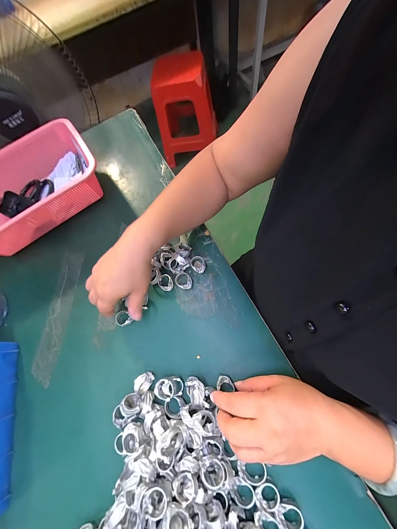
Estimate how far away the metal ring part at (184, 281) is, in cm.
32.7
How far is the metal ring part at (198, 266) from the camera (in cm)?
33.3
